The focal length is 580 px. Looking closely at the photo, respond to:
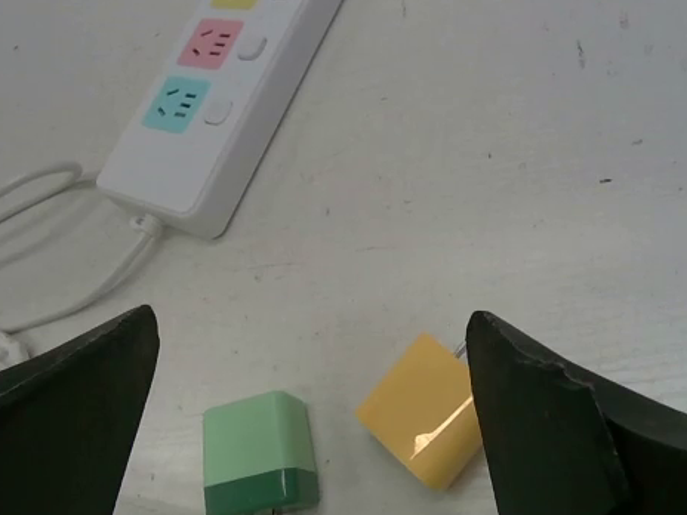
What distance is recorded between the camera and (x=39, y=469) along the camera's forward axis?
3.62 inches

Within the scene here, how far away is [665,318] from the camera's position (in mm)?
216

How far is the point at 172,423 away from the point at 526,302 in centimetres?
17.3

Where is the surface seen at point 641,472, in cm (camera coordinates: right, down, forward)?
(3.5, 2.5, 6.7)

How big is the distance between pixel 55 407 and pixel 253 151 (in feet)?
0.754

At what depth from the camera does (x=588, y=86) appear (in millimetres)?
266

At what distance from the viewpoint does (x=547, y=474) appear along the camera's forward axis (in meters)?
0.096

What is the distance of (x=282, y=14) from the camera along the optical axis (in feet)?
1.038

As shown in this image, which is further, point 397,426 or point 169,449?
point 169,449

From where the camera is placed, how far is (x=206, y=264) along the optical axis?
307mm

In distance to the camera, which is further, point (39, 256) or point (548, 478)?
point (39, 256)

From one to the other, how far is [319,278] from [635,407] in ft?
0.655

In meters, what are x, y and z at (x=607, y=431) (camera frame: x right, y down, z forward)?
(0.035, 0.023, 0.077)

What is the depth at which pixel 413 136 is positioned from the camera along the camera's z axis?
29.0 cm

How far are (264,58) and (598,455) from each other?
0.909ft

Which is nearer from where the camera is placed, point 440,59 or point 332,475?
point 332,475

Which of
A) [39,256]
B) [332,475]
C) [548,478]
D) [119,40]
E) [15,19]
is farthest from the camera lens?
[15,19]

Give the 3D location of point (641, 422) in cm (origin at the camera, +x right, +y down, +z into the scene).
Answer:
(4.1, 2.3, 8.0)

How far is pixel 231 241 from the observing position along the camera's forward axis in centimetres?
30.7

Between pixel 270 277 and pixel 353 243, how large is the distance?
45 mm

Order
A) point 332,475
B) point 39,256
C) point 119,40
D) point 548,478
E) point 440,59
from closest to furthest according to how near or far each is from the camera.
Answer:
point 548,478 → point 332,475 → point 440,59 → point 39,256 → point 119,40

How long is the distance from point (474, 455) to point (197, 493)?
0.125 metres

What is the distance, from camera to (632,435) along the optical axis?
0.073 meters
